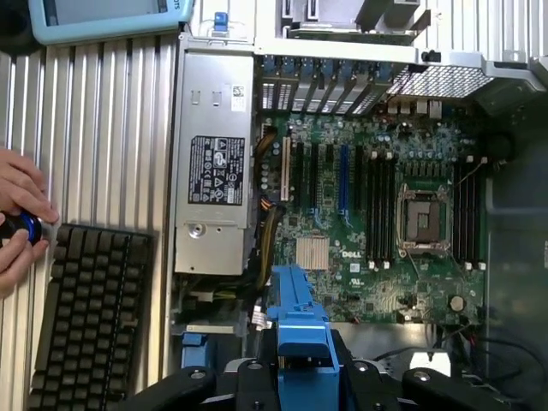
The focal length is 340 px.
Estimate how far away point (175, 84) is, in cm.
32.0
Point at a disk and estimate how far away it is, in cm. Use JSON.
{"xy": [300, 321], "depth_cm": 11.8}
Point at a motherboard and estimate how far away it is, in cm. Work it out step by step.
Location: (377, 223)
Opposite edges: (374, 114), (374, 321)
Size in the image = 321 - 114 = 207 px
Physical size ≈ 29.2 cm
Depth = focal length × physical size / size in the image = 340 × 29.2 / 207 = 48.0 cm
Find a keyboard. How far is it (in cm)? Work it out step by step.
Location: (90, 318)
Opposite edges: (44, 315), (136, 331)
Size in the image = √((136 - 44)² + (331 - 315)²) = 93 px
Physical size ≈ 12.1 cm
Depth = focal length × physical size / size in the image = 340 × 12.1 / 93 = 44.2 cm
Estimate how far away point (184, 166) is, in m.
0.316
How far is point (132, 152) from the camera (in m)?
0.483
